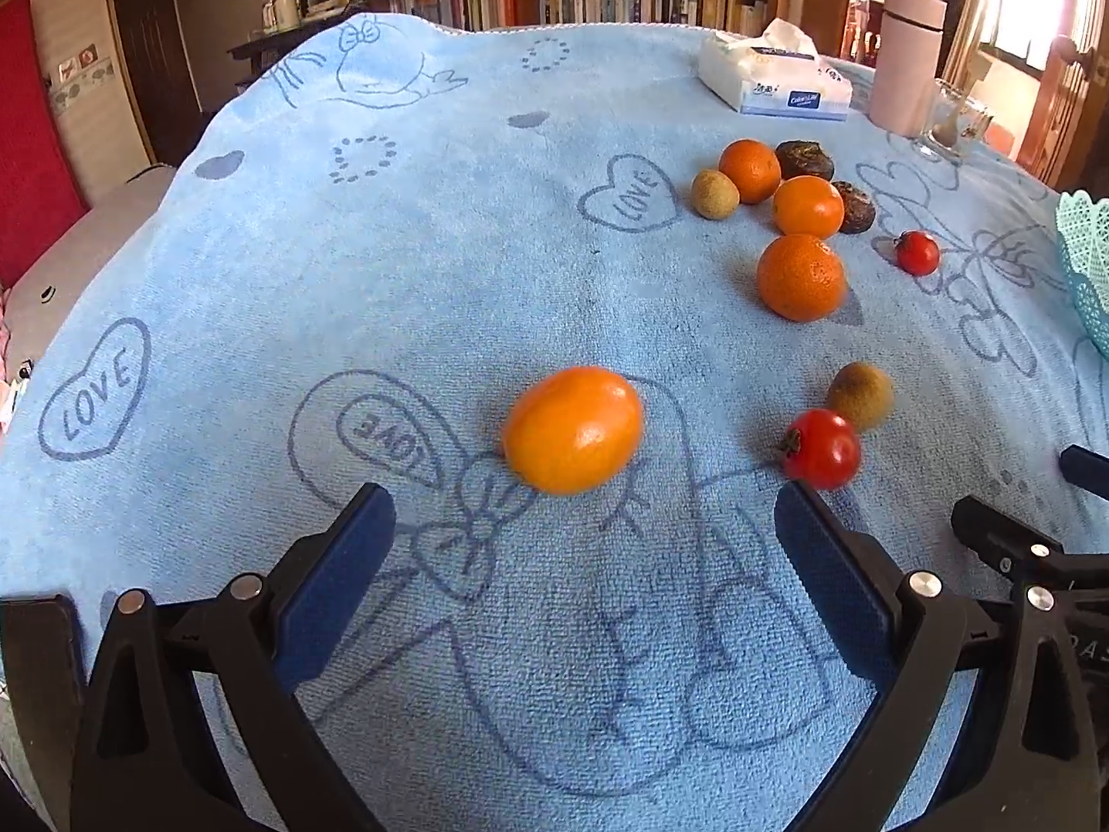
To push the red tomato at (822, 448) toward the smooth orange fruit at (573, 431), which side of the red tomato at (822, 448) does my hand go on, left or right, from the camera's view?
Right
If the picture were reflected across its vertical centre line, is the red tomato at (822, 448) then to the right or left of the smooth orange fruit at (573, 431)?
Left
